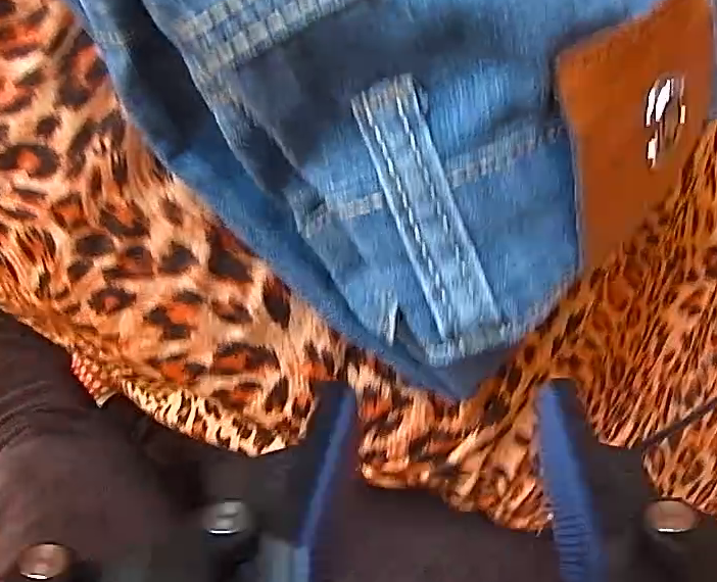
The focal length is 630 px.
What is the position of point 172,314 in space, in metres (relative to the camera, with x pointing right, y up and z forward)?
(-0.057, -0.008, 0.185)

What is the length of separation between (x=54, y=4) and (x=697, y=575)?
18.4cm

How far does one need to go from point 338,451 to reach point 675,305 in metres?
0.254

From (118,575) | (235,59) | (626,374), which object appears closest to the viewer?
(118,575)

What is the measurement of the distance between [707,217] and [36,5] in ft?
1.034

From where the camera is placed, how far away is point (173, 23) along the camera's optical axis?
4.40 inches

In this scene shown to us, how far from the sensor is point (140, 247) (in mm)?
175

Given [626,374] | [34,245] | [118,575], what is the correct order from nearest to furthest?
[118,575], [34,245], [626,374]

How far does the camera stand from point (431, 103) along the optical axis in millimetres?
135

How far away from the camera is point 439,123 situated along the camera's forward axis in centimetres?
13.7

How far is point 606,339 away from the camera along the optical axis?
266 millimetres

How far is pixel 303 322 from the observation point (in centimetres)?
20.4

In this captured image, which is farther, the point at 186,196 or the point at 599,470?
the point at 186,196

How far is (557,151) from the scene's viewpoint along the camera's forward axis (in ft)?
0.491

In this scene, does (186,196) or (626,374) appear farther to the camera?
(626,374)

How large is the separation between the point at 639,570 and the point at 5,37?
18.1 centimetres

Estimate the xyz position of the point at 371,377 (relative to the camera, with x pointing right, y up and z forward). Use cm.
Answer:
(0.4, -3.1, 22.3)

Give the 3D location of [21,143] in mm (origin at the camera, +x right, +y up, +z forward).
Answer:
(-92, 37, 150)

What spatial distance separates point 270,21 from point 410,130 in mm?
40

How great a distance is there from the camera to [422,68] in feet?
0.427

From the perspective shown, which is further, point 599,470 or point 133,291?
point 133,291

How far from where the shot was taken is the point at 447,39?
0.126 meters

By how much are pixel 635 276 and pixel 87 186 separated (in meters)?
0.228
